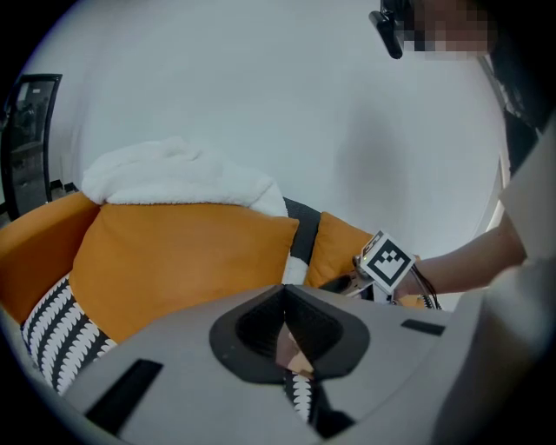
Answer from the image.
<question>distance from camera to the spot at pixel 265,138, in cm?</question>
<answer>36.7</answer>
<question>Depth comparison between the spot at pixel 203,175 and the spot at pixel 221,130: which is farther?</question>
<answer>spot at pixel 221,130</answer>
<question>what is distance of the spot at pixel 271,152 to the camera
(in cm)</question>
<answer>38.3</answer>
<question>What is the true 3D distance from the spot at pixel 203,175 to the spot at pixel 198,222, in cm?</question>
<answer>12.0</answer>
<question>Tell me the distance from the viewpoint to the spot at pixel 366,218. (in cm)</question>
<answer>45.5</answer>
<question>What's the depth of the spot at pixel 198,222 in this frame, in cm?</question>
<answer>20.9</answer>
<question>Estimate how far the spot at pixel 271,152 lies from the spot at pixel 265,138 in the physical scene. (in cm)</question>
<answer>4.8</answer>
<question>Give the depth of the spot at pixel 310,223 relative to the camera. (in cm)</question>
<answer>39.9</answer>
